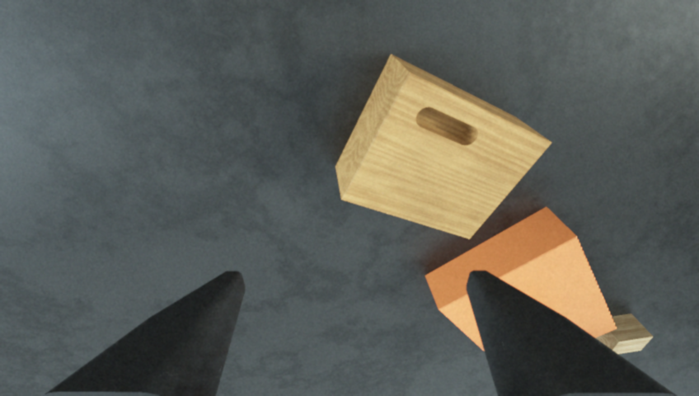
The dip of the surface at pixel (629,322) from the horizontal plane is 90°.
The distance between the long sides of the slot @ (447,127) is 0.8 centimetres.
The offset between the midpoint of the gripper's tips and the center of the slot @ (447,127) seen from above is 5.8 centimetres.
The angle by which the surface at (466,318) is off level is 0°.
